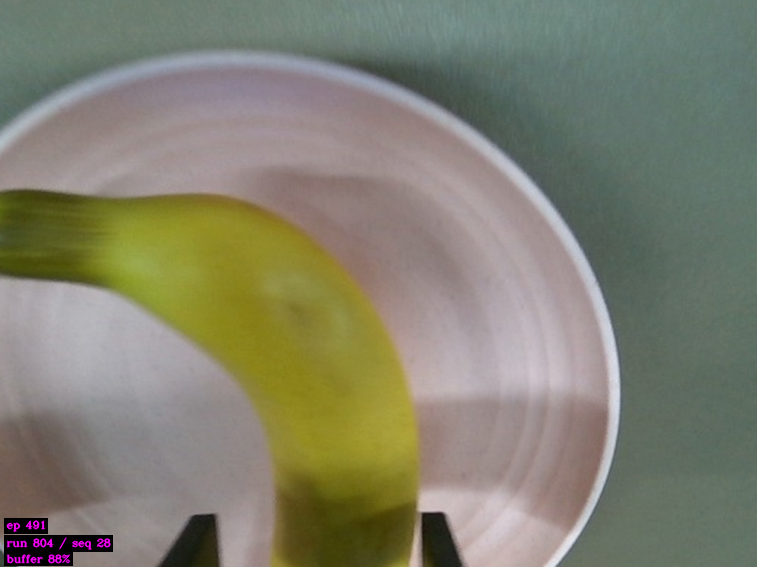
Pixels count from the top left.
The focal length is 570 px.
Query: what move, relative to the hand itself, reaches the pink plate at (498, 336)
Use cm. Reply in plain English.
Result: To get to the pink plate at (498, 336): 5.3 centimeters to the right, 5.9 centimeters up and 0.8 centimeters forward.
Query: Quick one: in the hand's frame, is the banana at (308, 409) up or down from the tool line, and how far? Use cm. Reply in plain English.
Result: Jog 4.7 centimeters up.
